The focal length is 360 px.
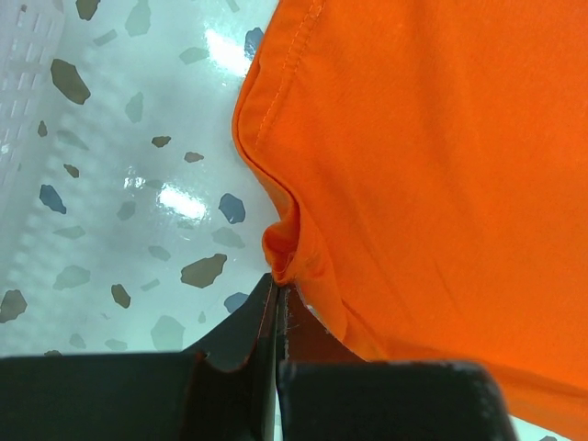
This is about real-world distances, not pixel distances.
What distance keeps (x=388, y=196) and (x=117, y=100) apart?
13.7 cm

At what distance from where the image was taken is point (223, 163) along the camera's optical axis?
0.173 m

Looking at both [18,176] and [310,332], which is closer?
[310,332]

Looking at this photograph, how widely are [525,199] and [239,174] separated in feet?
0.492

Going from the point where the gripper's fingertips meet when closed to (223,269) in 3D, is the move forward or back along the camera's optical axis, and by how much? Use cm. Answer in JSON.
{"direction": "forward", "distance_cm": 3.8}

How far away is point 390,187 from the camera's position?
0.180 metres

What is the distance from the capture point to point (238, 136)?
166 millimetres

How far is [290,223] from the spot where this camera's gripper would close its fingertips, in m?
0.036

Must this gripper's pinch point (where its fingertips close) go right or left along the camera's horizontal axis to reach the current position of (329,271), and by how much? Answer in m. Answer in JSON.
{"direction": "right", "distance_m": 0.023}

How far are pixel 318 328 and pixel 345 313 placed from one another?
0.106m

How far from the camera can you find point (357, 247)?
18.6 cm

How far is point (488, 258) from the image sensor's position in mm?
194

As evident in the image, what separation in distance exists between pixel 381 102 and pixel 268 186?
6.7 cm

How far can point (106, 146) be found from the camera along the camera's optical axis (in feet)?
0.549

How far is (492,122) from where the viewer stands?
17.5 centimetres

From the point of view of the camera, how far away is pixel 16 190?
0.170 metres

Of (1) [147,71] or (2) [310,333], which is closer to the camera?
(2) [310,333]

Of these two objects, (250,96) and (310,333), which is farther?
(250,96)

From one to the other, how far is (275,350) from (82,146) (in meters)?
0.146

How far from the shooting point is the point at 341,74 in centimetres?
16.5

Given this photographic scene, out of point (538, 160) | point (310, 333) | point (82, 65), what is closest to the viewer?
point (310, 333)

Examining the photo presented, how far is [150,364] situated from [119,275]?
0.557 feet

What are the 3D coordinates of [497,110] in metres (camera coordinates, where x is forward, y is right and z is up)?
(0.174, 0.097, 0.055)

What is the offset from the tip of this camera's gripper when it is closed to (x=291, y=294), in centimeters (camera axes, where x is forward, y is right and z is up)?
(-3.1, 0.5, 0.1)

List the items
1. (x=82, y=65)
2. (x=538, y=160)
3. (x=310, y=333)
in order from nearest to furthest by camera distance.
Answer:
(x=310, y=333), (x=82, y=65), (x=538, y=160)

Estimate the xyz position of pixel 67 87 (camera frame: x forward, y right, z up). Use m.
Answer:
(0.160, -0.105, 0.061)

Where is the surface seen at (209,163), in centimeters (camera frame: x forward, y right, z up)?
(17.3, -4.4, 2.9)
